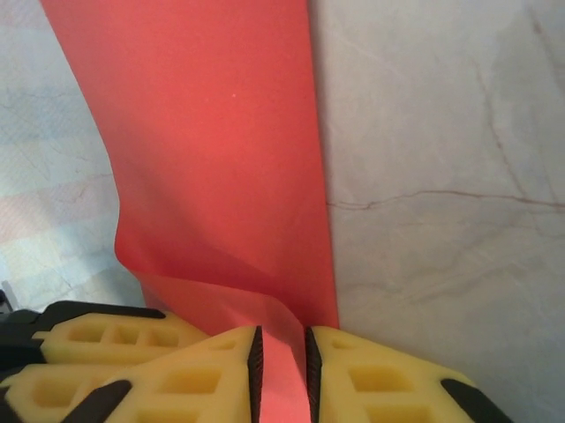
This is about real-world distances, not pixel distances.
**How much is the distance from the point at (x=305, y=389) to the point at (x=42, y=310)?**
Roughly 0.255m.

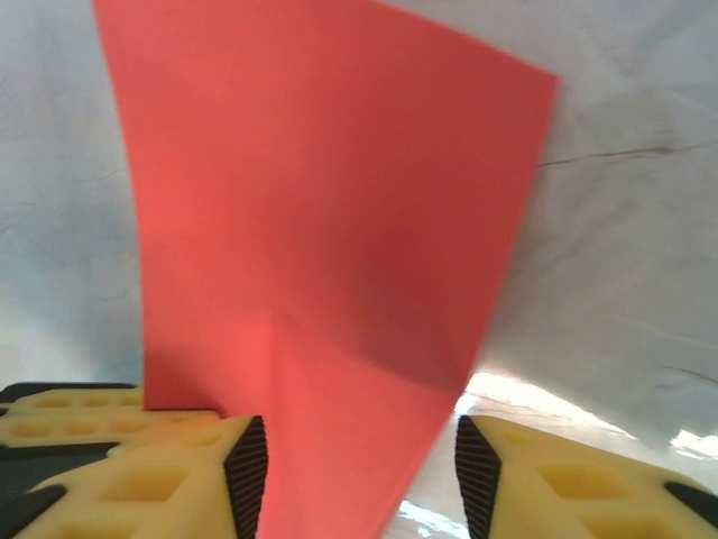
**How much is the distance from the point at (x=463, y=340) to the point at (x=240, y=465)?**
Roughly 0.061m.

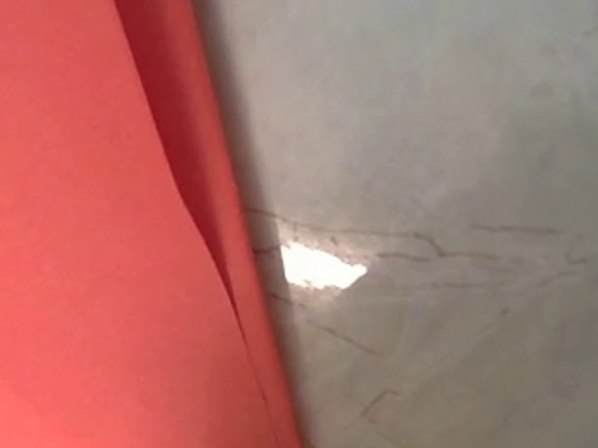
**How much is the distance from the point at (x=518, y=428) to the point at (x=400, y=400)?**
Roughly 0.010m.

